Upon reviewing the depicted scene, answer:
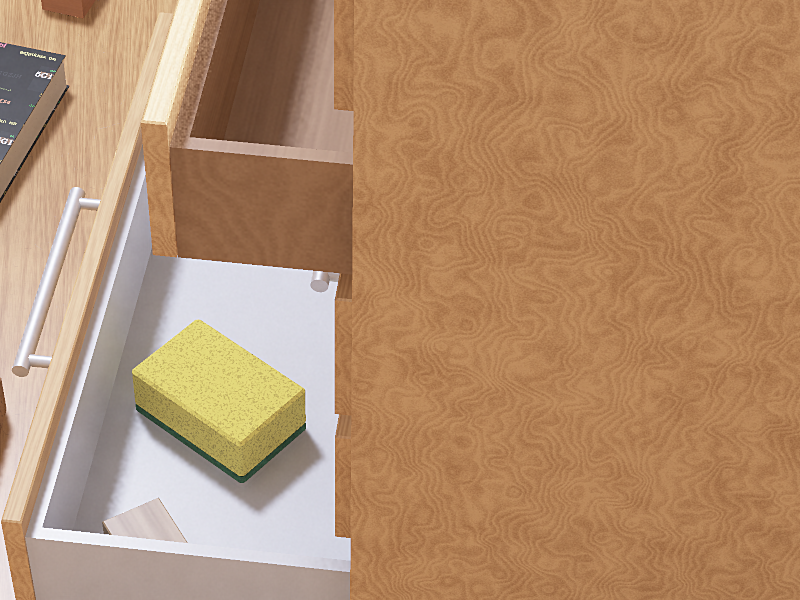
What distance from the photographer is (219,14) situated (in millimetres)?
1047

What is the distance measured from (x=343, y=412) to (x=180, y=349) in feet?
0.93

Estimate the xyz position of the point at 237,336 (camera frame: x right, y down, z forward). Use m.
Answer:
(-0.110, 0.025, 1.422)

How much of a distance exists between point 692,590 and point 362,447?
0.20 metres

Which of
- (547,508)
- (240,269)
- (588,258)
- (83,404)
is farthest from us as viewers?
(240,269)

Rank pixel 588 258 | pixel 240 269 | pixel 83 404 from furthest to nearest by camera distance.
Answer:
1. pixel 240 269
2. pixel 83 404
3. pixel 588 258

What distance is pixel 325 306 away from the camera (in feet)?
4.73

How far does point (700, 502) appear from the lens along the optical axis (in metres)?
1.08

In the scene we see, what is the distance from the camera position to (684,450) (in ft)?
3.47

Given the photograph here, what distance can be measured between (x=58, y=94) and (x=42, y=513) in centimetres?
47.3

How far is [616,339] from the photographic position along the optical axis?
100.4cm

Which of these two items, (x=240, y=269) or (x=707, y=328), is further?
(x=240, y=269)

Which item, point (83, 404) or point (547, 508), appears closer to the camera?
point (547, 508)

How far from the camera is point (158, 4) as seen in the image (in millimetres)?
1692

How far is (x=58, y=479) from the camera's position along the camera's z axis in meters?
1.25

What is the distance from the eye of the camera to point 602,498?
3.581 feet

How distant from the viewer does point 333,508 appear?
1.32m

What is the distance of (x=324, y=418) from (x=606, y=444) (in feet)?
1.15

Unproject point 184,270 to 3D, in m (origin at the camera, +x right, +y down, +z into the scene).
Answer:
(-0.150, -0.020, 1.464)

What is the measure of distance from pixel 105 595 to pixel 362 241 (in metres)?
0.37

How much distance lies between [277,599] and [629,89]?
0.46 meters

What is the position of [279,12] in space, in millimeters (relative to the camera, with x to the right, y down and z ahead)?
(-66, -158, 1160)
